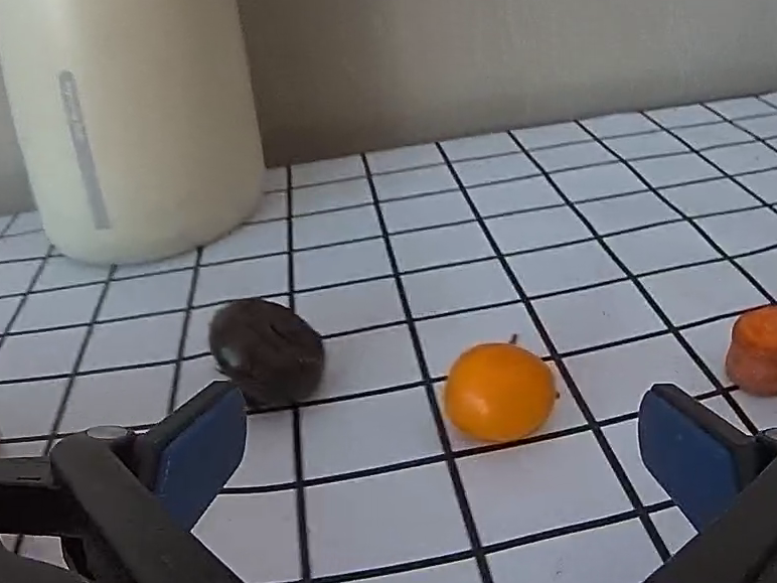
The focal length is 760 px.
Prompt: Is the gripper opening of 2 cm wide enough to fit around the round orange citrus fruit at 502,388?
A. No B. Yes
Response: A

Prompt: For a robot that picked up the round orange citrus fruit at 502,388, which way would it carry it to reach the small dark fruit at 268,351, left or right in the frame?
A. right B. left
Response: B

